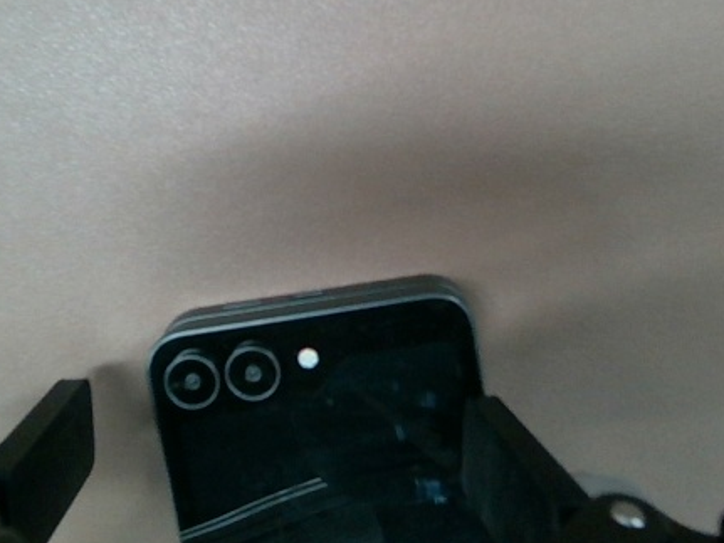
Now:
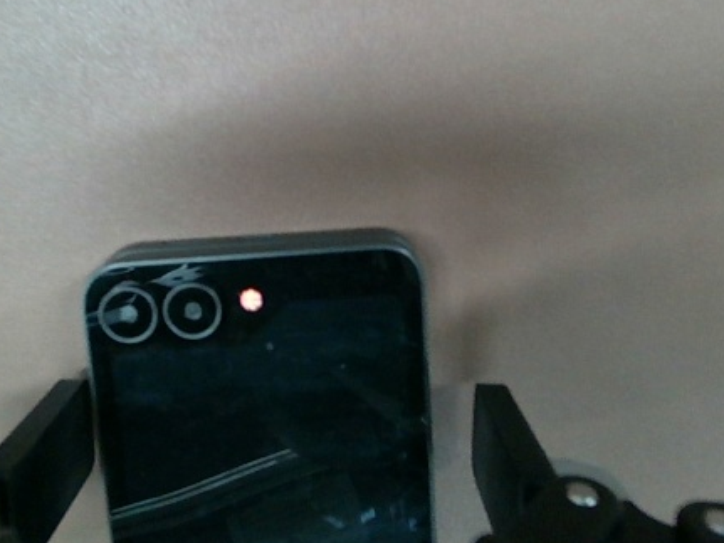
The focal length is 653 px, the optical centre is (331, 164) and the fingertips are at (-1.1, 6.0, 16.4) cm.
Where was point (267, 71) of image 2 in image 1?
[299, 97]
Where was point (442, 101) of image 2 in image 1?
[478, 130]
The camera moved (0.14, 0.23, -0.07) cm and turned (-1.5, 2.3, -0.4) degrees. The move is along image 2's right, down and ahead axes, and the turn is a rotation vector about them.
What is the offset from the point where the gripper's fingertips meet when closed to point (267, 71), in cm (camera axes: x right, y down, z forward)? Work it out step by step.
Match in image 1: (299, 97)
Lens distortion: small
Without the rotation = (299, 97) rotated by (1.5, -2.3, 0.4) degrees = (273, 79)
Parallax in y = 79 − 71 = 8 px, too small to triangulate
Depth ≈ 14.5 cm
Right of the camera = (x − centre x) × depth ÷ focal length = (267 − 331) × 14.5 ÷ 653 = -1.4 cm
Down from the camera = (y − centre y) × depth ÷ focal length = (71 − 164) × 14.5 ÷ 653 = -2.1 cm
From the fingertips = (right, down, depth) − fingertips = (-1.4, -2.1, 14.5) − (-1.1, 6.0, 16.4) = (-0.3, -8.1, -1.9) cm
Would closing now pinch that exact spot? no
